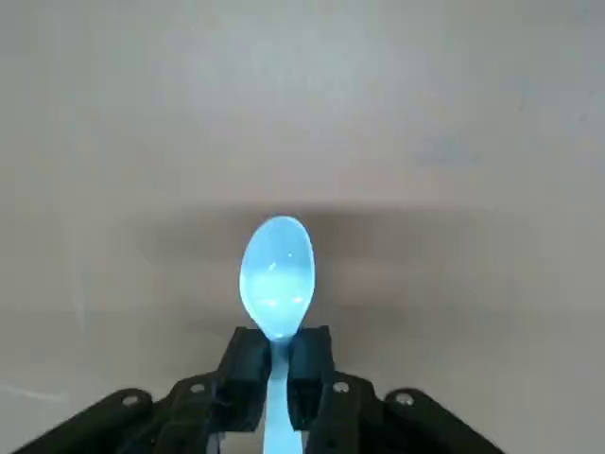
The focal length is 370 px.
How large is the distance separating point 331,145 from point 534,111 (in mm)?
114

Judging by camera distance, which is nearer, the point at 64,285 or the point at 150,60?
the point at 150,60

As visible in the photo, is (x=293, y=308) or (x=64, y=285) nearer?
(x=293, y=308)

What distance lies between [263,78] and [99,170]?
0.359 ft

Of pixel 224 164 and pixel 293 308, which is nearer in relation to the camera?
pixel 293 308

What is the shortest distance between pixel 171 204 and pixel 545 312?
0.241m

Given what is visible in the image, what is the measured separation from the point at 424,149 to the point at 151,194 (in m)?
0.160

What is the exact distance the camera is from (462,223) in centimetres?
21.6

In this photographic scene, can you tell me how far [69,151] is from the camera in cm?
21.0

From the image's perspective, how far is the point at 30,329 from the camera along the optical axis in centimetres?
23.7

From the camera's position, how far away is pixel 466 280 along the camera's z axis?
224 millimetres

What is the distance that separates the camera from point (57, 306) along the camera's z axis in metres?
0.233

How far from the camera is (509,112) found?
0.202 meters

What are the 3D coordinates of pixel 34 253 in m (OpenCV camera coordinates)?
(-0.168, 0.014, 0.225)

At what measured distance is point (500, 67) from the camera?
0.196 metres

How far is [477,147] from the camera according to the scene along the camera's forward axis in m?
0.206

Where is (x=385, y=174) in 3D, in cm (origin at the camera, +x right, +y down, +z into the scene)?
(4.6, -3.2, 21.0)

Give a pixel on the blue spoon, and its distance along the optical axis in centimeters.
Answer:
(277, 279), 14.0 centimeters
